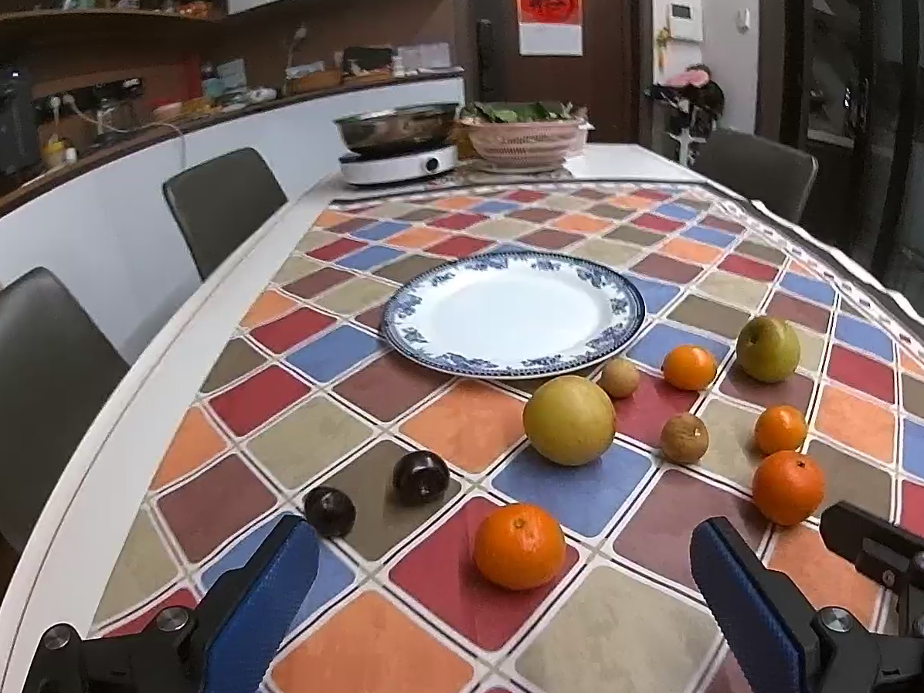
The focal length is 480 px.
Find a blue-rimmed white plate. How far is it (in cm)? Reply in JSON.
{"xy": [515, 314], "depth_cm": 40.1}
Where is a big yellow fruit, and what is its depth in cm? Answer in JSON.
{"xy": [567, 419], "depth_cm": 24.0}
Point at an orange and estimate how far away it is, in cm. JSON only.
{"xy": [519, 541], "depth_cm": 19.1}
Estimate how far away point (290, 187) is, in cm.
185.5
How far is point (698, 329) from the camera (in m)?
0.38
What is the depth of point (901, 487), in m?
0.22
